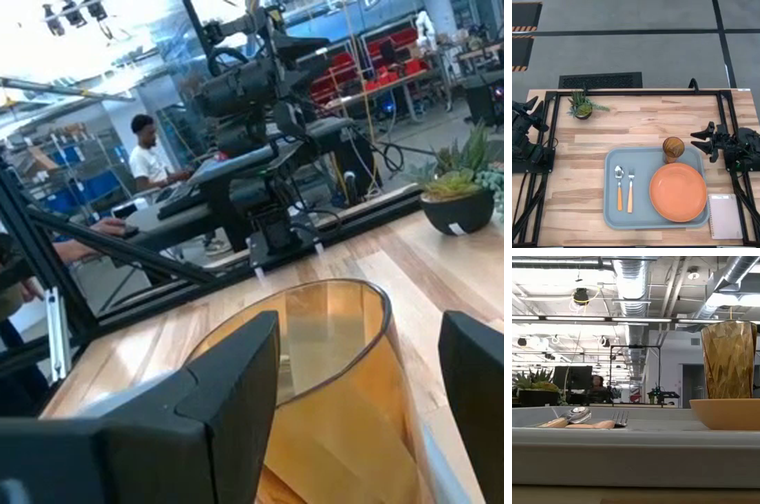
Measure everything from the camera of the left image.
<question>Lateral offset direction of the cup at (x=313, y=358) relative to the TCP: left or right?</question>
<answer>Pretty sure it's left.</answer>
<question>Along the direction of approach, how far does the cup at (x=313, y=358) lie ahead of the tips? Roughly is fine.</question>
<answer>Looks like 3 in.</answer>
